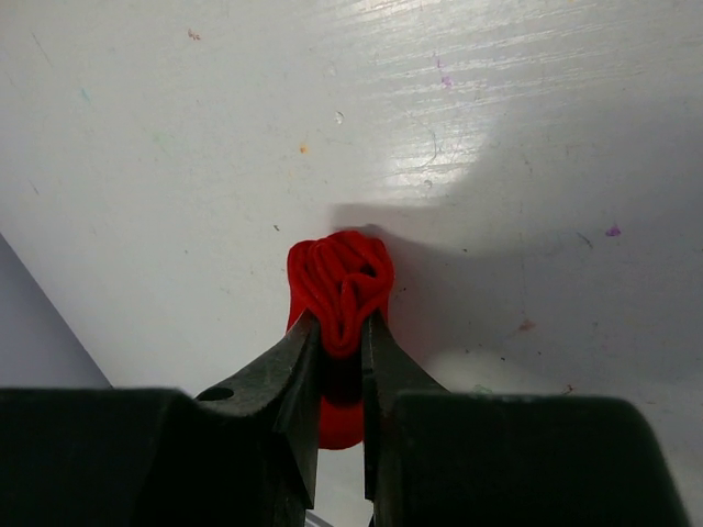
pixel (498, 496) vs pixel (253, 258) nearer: Pixel (498, 496).
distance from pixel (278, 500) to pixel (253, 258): 14.4 centimetres.
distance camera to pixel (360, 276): 13.3 centimetres.
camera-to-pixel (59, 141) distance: 26.4 centimetres.
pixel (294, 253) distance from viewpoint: 14.7 centimetres.
